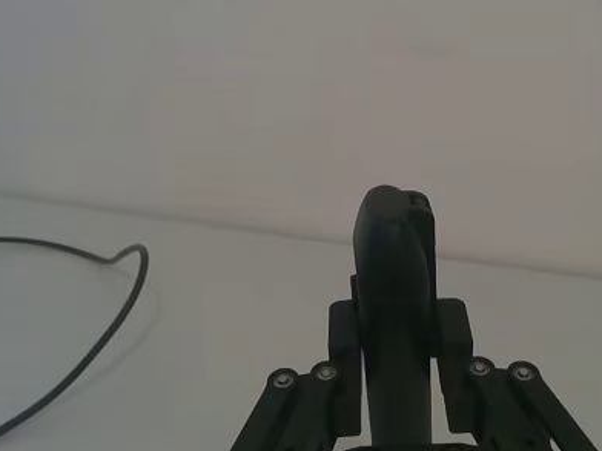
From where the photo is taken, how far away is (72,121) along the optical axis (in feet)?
2.02

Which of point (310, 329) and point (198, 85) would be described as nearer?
point (310, 329)

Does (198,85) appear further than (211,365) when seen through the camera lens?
Yes

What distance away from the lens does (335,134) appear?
52.4cm

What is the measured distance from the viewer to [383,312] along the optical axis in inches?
6.03

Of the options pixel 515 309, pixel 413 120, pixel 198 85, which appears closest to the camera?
pixel 515 309

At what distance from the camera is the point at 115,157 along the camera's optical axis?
621mm

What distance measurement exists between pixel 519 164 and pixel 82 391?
1.160 feet

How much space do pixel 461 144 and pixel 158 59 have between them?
0.28 m

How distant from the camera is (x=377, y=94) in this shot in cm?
49.2

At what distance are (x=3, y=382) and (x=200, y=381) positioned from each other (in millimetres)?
116

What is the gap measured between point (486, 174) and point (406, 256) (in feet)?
1.21

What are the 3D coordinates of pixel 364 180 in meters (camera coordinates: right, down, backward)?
(0.057, -0.040, -0.535)

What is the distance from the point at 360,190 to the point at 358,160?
3.0 centimetres

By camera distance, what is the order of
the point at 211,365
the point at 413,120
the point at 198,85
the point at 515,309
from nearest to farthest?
1. the point at 211,365
2. the point at 515,309
3. the point at 413,120
4. the point at 198,85

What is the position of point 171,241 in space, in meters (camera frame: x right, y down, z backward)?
(-0.113, 0.014, -0.552)

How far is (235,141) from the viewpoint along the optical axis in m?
0.56

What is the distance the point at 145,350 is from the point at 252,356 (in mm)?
70

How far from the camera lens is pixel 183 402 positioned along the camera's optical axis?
1.151 feet

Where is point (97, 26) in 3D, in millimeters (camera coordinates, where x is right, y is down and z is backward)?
(-180, -177, -555)

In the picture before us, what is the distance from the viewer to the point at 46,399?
0.36 m

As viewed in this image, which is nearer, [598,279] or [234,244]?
[598,279]

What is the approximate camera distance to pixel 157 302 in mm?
454
